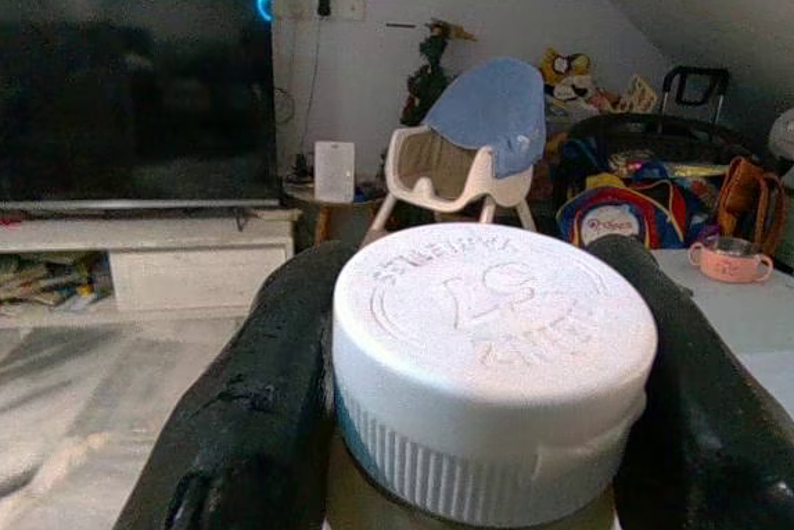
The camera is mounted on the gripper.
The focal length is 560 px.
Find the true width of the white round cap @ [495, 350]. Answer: 1.3 inches
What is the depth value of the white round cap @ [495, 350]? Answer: 2.3 inches
